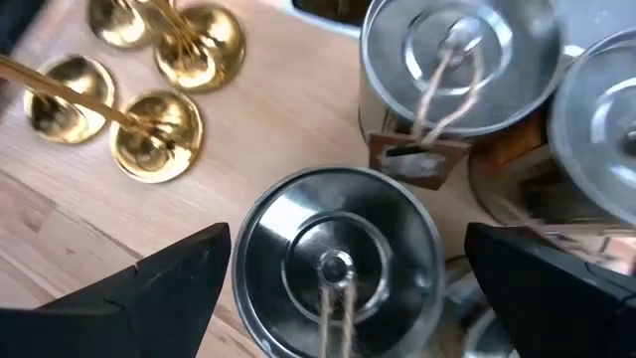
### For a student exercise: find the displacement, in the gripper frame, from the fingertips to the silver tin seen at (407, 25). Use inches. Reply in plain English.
Shift 0.9 inches right, 2.7 inches up and 1.7 inches forward.

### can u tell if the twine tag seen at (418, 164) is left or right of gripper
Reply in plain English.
Right.

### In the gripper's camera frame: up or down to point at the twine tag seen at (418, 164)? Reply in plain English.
Up, in the image.

